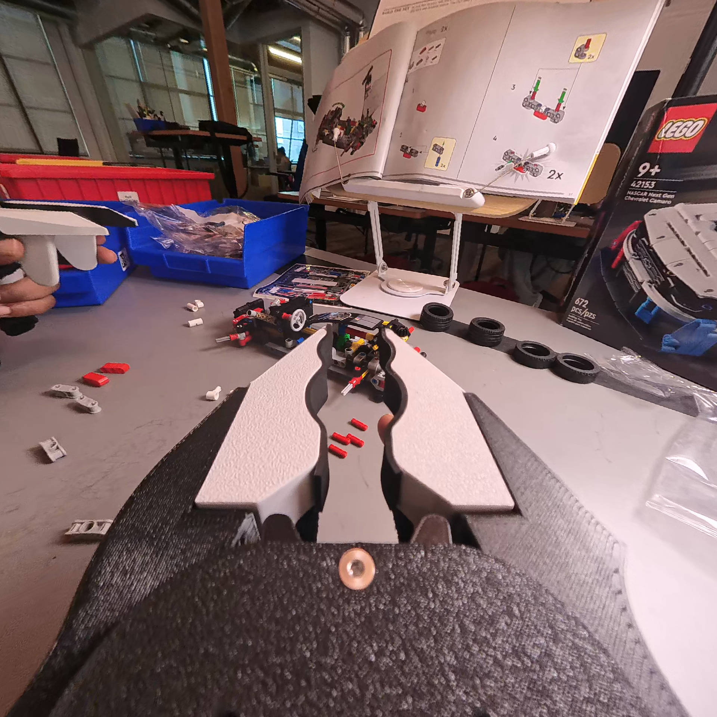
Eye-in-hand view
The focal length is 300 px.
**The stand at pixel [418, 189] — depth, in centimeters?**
38.8 centimeters.

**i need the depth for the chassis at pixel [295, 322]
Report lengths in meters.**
0.311 meters.

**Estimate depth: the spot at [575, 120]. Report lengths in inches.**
12.6 inches.

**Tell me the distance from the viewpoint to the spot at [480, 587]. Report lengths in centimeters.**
4.8 centimeters.

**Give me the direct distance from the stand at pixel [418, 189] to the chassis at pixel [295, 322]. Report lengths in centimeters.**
24.3 centimeters.

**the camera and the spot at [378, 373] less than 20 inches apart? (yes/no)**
Yes.

